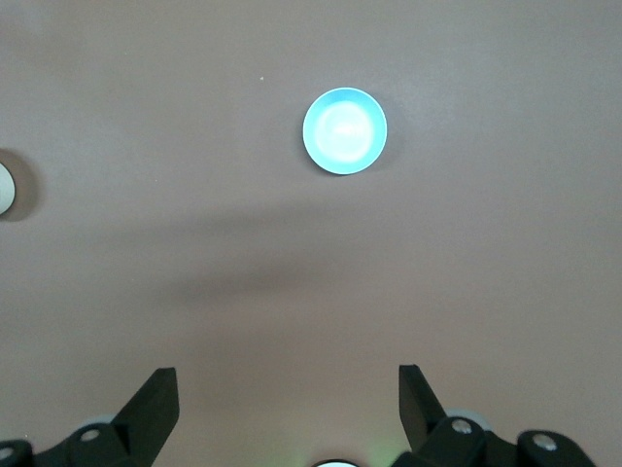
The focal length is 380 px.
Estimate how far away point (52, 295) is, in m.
0.66
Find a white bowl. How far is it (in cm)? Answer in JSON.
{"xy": [5, 188], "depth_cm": 59.7}
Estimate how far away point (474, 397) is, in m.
0.66
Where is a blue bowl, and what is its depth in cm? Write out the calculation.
Pixel: (344, 130)
Opposite edges: (345, 88), (345, 174)
Size in pixels = 174 - 88 = 86 px
Actual size ≈ 12.7 cm
Depth = focal length * actual size / size in pixels = 380 * 12.7 / 86 = 56.1 cm
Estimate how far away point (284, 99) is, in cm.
57.0
